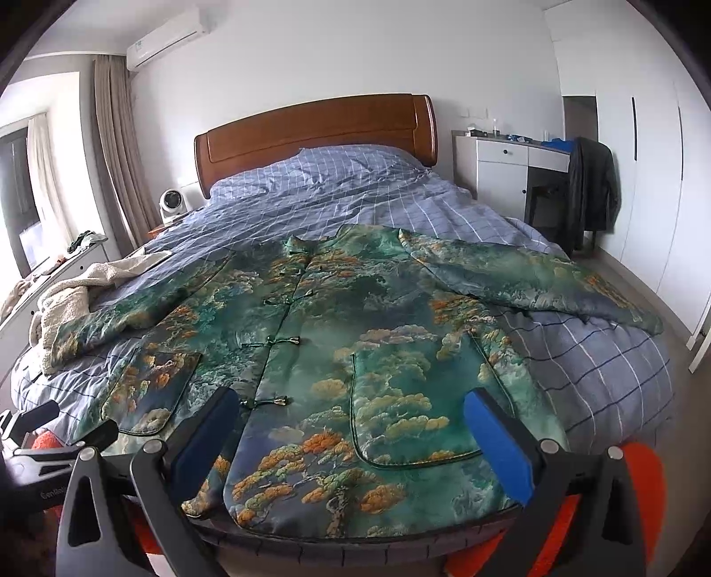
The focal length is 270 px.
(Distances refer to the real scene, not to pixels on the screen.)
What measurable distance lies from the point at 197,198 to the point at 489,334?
2.523 meters

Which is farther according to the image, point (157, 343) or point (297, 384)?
point (157, 343)

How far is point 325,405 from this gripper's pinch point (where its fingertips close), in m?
0.121

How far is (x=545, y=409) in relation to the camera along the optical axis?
0.176 metres

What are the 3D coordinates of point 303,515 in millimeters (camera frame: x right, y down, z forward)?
(-33, 146, 148)

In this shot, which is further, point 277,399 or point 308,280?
point 308,280

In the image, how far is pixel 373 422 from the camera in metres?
0.207

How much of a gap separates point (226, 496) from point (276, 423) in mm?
83

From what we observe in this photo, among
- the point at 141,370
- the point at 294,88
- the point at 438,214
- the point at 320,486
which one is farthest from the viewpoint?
the point at 294,88

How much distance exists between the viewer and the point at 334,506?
154 millimetres

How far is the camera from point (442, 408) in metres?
0.210

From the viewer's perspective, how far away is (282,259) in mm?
547

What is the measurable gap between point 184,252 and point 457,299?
784 millimetres

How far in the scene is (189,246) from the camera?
2.627 ft

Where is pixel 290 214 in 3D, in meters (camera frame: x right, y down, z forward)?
(-0.213, -0.330, 0.925)

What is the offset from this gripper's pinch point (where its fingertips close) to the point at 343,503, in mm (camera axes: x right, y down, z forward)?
(-6, 102, 26)

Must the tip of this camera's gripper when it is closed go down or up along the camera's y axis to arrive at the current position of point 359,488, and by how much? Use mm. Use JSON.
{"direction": "down", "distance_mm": 94}

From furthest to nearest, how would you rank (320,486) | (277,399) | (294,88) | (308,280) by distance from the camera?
(294,88) → (308,280) → (277,399) → (320,486)

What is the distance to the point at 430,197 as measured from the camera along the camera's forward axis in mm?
945

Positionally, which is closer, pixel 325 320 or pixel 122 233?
pixel 325 320

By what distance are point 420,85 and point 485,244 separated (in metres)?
1.885

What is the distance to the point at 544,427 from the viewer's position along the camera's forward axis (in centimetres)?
16.2

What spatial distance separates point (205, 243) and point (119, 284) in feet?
1.070

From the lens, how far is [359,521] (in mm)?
144

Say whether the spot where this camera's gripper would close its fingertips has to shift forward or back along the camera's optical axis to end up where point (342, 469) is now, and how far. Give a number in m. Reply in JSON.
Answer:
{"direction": "forward", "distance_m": 0.049}

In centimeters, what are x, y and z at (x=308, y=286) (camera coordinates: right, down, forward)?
(-6.7, -3.2, 43.4)

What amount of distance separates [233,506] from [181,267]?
654mm
